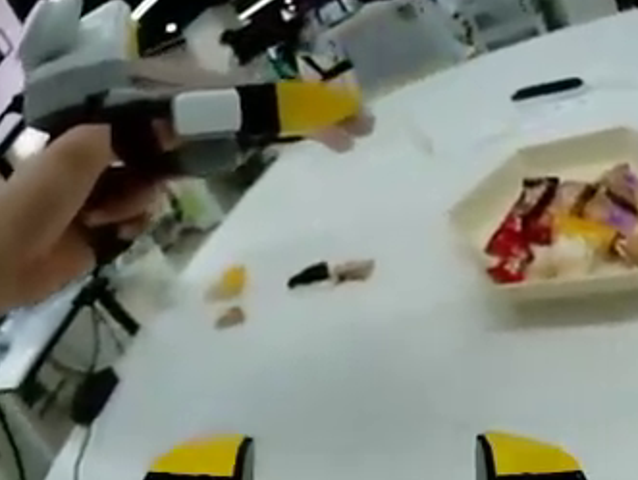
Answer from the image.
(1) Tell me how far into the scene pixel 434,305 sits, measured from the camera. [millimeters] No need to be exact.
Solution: 302
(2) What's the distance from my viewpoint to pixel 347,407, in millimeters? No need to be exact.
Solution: 265
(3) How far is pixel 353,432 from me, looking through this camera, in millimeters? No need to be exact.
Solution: 243
